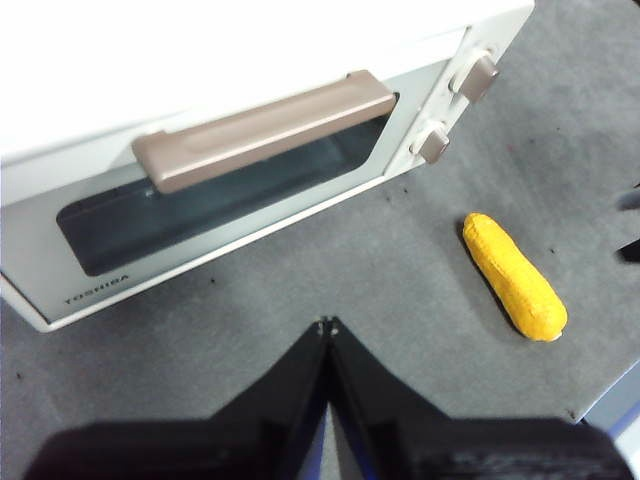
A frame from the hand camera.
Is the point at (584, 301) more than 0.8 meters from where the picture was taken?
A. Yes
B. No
B.
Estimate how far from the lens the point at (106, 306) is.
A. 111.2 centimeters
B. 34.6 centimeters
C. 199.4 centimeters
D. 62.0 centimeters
B.
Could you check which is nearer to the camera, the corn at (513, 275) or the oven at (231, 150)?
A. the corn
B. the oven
B.
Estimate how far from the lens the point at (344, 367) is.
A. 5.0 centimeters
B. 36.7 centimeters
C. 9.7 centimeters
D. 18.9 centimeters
C.
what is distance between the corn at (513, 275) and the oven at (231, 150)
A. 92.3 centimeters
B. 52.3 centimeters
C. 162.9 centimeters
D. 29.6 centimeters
D.
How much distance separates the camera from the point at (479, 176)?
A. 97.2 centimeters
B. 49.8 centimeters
B.
